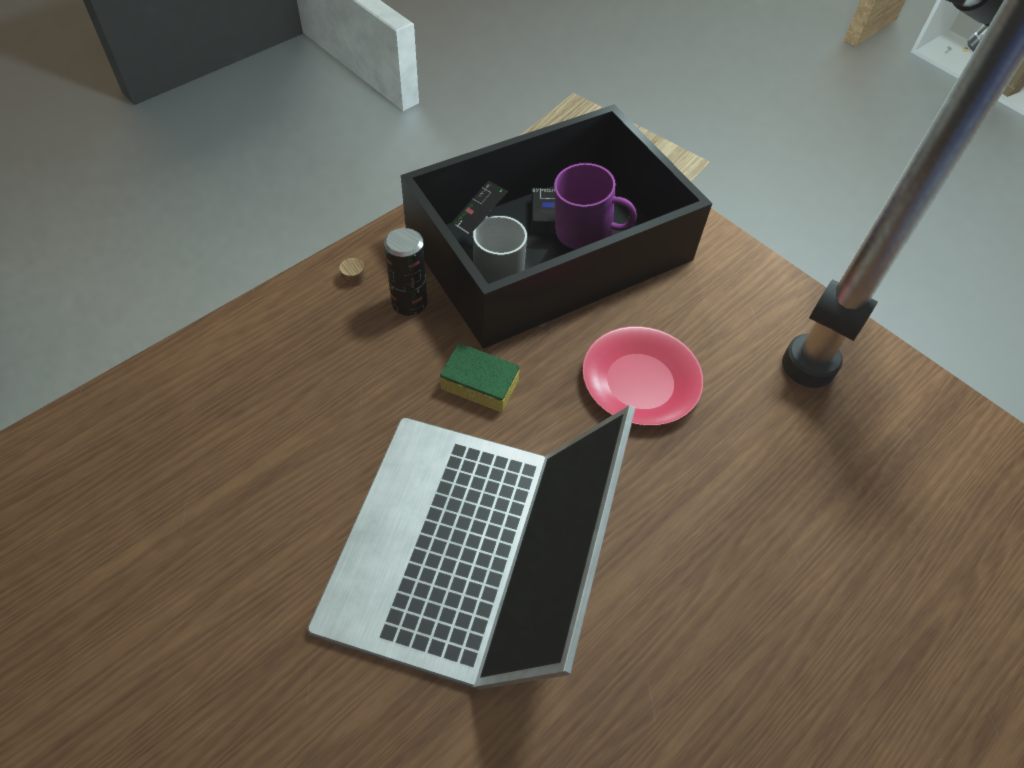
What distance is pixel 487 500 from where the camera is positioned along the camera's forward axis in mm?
975

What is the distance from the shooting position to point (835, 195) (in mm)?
2274

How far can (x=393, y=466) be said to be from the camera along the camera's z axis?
99.7 cm

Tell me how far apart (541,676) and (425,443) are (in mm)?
372

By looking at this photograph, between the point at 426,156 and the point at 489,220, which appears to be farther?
the point at 426,156

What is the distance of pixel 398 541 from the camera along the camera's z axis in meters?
0.94

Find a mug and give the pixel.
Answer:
(499, 241)

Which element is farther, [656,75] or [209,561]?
[656,75]

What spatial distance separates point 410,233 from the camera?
1063mm

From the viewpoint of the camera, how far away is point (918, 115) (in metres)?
2.51

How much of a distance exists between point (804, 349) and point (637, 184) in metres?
0.39

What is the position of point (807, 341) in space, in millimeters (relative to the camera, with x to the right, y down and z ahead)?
(409, -59, 1079)

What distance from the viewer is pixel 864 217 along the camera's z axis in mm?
2226

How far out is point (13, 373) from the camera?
180.6cm

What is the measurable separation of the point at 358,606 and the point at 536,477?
269 millimetres

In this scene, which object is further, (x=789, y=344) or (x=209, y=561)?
(x=789, y=344)

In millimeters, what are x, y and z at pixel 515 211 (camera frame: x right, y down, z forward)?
(6, -284, 1282)

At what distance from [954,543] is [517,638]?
58.1cm

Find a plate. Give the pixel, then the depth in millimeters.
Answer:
(643, 374), 1106 millimeters
